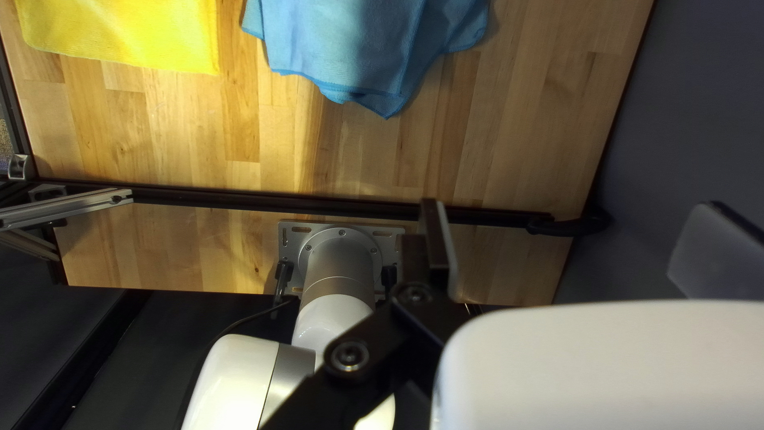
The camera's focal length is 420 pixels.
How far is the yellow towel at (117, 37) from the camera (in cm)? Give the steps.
Actual size ≈ 21.2 cm
Opposite edges: (23, 37), (216, 37)
Size in pixels = 216 − 23 = 193 px
Depth = focal length × actual size ÷ size in pixels = 420 × 21.2 ÷ 193 = 46.1 cm
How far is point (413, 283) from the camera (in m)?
0.106
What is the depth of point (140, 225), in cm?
59.3
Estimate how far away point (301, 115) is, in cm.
54.6
